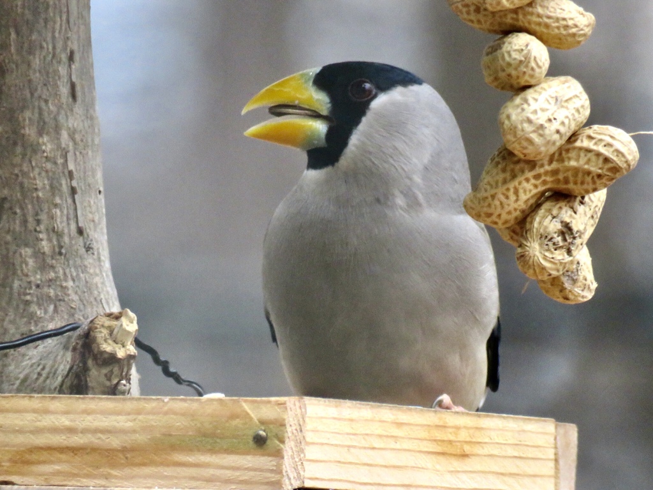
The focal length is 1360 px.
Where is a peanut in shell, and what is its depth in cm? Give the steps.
Location: (549, 175)
Edges: (464, 207), (634, 143)
Size in the image = √((634 - 464)² + (207 - 143)²) = 182 px
Real size ≈ 4.0 cm
Distance = focal length × real size / size in the image = 1360 × 4.0 / 182 = 29.9 cm
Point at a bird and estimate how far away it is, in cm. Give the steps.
Location: (378, 244)
Edges: (338, 64), (412, 404)
Size in the image = √((412 - 338)² + (404 - 64)²) = 348 px
Real size ≈ 8.9 cm
Distance = focal length × real size / size in the image = 1360 × 8.9 / 348 = 34.8 cm
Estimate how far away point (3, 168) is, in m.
0.36
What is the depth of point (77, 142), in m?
0.36
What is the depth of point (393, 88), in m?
0.36
